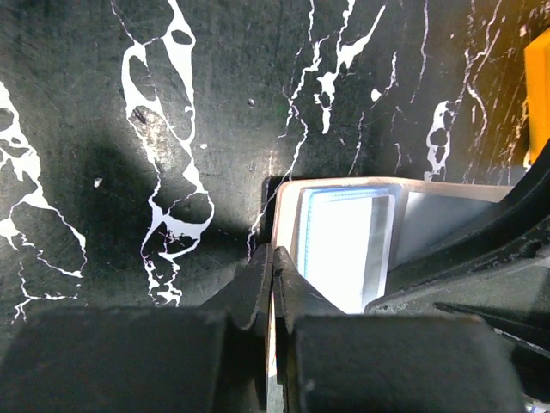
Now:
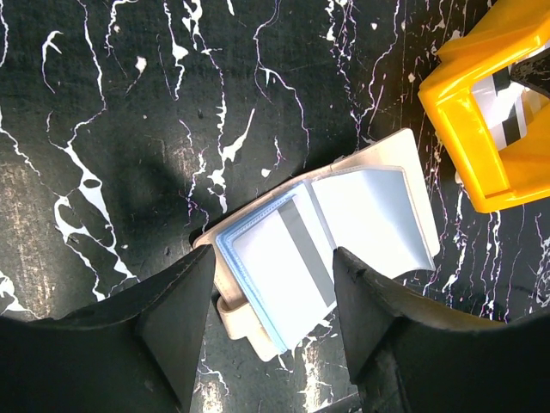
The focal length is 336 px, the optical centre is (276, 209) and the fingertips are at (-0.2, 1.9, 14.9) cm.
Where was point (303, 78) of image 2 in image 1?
out of view
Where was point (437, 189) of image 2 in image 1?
[508, 168]
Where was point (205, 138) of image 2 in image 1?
[328, 24]
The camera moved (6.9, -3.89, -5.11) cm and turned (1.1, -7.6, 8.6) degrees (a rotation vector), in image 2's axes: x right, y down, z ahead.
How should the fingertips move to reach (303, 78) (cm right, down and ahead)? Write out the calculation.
In image 1: out of view, so can't triangulate
Depth by eye ≈ 21.0 cm
Right of the camera = (x - centre x) · depth / focal length = (303 - 276) · 21.0 / 336 = 1.7 cm
Down from the camera = (y - centre y) · depth / focal length = (78 - 209) · 21.0 / 336 = -8.2 cm
From the fingertips = (right, down, depth) - fingertips = (1.7, -8.2, 21.0) - (-0.2, 1.9, 14.9) = (1.9, -10.1, 6.1) cm
Would closing now pinch that exact spot? no
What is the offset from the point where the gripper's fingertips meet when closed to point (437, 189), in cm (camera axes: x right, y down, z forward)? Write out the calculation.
In image 1: (508, 168)
Lens distortion: small
Without the rotation = (508, 168) rotated by (-1.1, 7.6, -8.6) degrees = (570, 129)
Parallax in x = 570 - 437 = 133 px
Pixels from centre = 570 - 276 = 294 px
Depth = (focal length · move right - pixels from centre · move ahead) / parallax = (336 · 6.9 - 294 · (-5.11)) / 133 = (2318.4 - (-1502.34)) / 133 = 3820.74 / 133 = 28.7 cm
Right of the camera = (x - centre x) · depth / focal length = (437 - 276) · 28.7 / 336 = 13.8 cm
Down from the camera = (y - centre y) · depth / focal length = (189 - 209) · 28.7 / 336 = -1.7 cm
From the fingertips = (right, down, depth) - fingertips = (13.8, -1.7, 28.7) - (-0.2, 1.9, 14.9) = (14.0, -3.6, 13.8) cm
Would closing now pinch that exact spot? no
